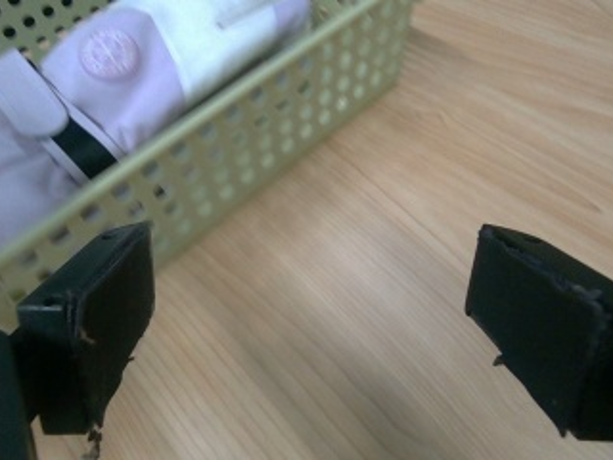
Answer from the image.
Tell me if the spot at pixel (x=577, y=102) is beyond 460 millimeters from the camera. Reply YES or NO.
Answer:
NO
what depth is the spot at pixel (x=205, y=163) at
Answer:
19.2 centimeters
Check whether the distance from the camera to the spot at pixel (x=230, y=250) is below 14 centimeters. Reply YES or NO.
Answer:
NO
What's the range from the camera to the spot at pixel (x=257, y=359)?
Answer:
19.7 centimeters
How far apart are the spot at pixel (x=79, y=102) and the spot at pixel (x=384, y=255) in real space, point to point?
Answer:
17.6 centimeters
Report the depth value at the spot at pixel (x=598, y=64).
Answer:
28.9 centimeters
